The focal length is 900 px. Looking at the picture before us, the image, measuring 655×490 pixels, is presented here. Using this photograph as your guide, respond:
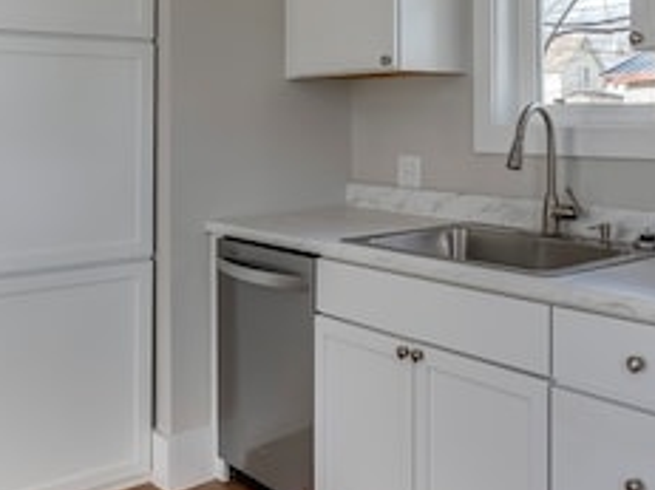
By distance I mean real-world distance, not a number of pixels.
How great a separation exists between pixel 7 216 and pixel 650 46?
1.98 m

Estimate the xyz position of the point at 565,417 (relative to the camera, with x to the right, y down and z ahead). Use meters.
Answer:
(0.50, 0.36, 1.87)

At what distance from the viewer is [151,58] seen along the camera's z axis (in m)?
3.10

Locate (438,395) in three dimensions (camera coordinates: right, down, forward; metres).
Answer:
(0.28, 0.36, 2.22)

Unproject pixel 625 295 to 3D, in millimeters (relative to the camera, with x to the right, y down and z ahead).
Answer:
(587, 101, 1713)

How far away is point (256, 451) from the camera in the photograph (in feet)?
9.92

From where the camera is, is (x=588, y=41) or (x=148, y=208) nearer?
(x=588, y=41)

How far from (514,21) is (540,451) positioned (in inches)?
56.7

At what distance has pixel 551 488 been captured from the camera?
76.1 inches

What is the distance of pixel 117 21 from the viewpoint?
301cm

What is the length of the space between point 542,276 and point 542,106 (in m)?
0.95

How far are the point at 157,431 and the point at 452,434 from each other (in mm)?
1367

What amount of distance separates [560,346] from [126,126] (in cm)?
176

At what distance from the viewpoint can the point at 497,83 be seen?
2819 mm

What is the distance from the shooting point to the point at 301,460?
2.79m

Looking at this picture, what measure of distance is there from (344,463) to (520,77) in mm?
1286

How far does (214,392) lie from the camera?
3262 millimetres

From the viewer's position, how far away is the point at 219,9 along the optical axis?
3120mm

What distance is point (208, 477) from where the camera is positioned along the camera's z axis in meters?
3.27
